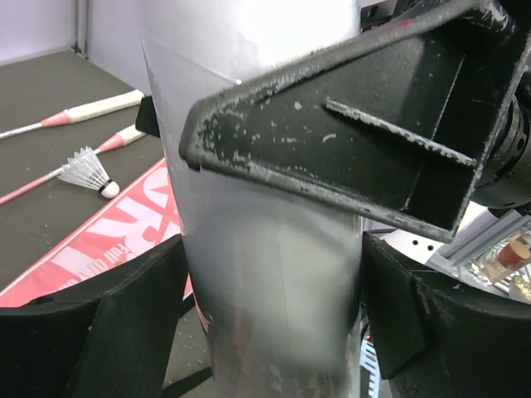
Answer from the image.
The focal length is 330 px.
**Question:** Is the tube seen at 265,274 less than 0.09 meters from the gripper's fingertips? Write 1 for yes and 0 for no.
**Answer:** 1

